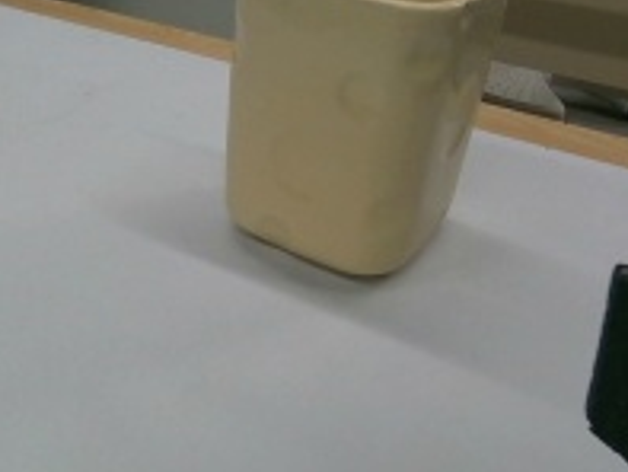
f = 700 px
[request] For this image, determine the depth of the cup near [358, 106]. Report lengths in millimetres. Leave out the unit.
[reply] 234
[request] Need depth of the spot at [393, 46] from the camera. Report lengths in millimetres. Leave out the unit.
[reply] 221
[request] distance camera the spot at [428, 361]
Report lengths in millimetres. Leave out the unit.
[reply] 243
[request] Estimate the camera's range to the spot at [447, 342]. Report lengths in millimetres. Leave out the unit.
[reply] 252
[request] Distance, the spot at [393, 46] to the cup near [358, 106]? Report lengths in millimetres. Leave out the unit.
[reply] 23
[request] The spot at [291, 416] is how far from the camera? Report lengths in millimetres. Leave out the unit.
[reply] 214
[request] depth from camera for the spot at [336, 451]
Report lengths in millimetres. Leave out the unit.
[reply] 205
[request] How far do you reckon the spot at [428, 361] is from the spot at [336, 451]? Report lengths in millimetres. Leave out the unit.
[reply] 54
